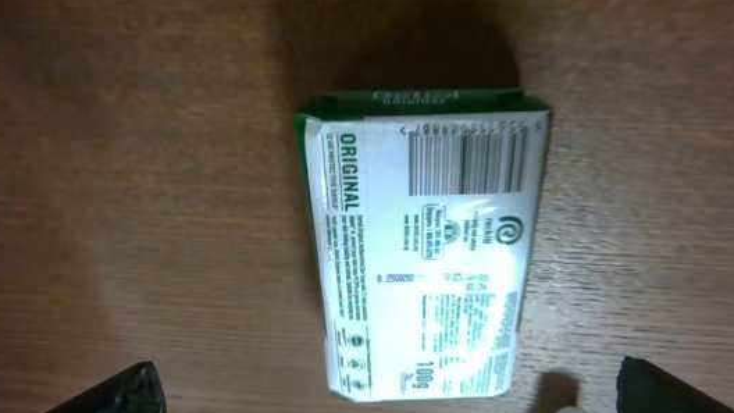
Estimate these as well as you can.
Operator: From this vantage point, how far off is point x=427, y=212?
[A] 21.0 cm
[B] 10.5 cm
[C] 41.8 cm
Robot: [B]
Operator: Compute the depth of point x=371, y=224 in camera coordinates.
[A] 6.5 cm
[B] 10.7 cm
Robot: [B]
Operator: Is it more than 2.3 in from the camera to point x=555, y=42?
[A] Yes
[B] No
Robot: [A]
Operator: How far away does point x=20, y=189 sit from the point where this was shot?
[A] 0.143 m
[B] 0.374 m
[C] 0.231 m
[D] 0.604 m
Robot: [A]
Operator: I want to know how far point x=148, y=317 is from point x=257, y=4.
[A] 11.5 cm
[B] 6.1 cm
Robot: [A]
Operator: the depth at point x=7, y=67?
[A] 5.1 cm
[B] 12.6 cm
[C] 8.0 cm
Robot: [B]
